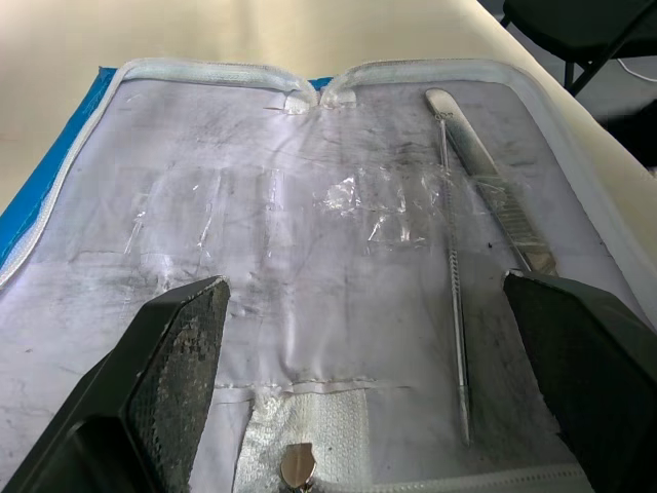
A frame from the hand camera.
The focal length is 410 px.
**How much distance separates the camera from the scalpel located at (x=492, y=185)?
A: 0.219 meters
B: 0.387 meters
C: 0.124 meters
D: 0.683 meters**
C

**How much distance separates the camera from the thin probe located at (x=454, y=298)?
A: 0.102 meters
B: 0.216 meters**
A

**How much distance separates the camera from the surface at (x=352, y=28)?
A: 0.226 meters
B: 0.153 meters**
A

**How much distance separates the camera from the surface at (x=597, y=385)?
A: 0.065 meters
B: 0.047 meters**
A

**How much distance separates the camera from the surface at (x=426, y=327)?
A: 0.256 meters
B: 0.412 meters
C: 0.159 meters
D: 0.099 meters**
D

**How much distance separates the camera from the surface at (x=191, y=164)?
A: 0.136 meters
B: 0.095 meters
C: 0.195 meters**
A

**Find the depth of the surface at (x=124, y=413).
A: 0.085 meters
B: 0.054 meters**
B

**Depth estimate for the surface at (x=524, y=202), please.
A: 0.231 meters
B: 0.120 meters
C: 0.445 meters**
B

